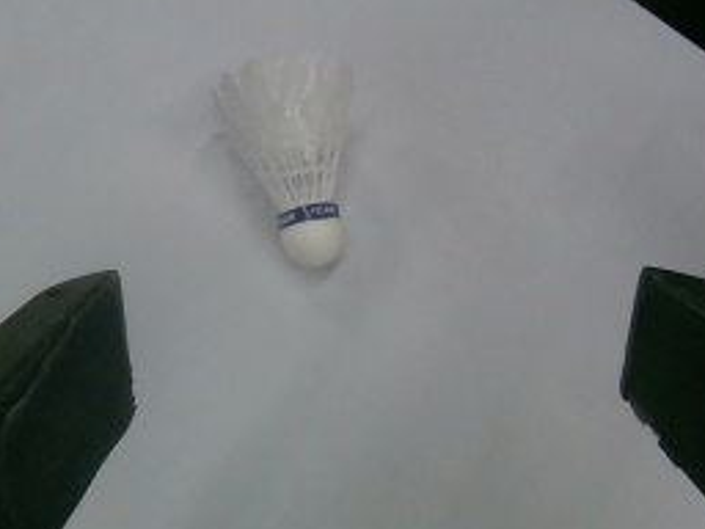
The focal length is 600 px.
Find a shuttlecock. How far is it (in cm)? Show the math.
Location: (296, 166)
Endpoints: (283, 56), (283, 254)
Size in pixels = 254 - 56 = 198 px
Real size ≈ 7.8 cm
Depth = focal length * real size / size in pixels = 600 * 7.8 / 198 = 23.6 cm
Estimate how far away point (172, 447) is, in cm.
20.7
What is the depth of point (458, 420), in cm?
24.1
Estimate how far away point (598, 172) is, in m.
0.33
